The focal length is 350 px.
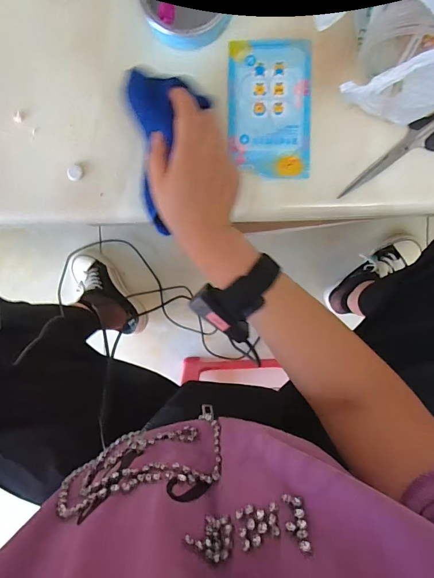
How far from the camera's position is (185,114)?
0.313m

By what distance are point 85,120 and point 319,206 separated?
11.02 inches

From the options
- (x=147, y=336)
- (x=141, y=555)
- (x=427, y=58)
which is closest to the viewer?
(x=141, y=555)

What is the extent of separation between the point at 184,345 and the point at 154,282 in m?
0.176

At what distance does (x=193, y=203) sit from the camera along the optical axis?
32.1 centimetres

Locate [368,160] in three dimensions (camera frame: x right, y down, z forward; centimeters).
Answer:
(16.5, -14.0, 38.0)

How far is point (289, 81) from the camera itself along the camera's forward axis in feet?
1.232

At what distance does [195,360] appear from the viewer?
33.68 inches

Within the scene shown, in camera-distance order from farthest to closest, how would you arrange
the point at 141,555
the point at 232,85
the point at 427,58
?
the point at 232,85 > the point at 427,58 > the point at 141,555

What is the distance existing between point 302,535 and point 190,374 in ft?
1.966

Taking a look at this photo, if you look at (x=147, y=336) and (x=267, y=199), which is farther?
(x=147, y=336)

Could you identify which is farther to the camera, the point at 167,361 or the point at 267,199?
the point at 167,361

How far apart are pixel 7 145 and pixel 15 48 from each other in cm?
19.5

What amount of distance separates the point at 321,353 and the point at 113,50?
389mm

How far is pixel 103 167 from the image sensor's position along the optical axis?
0.398 metres

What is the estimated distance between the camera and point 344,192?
0.384 m

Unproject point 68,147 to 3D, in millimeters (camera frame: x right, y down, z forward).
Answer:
(-168, -160, 395)

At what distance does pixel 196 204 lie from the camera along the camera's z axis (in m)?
0.321

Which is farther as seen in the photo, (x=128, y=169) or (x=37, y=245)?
(x=37, y=245)

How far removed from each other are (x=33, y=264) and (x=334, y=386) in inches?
34.12

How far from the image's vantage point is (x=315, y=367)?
317 millimetres

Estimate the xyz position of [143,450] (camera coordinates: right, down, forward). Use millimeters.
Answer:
(-58, 129, 277)

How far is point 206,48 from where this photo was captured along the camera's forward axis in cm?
37.8
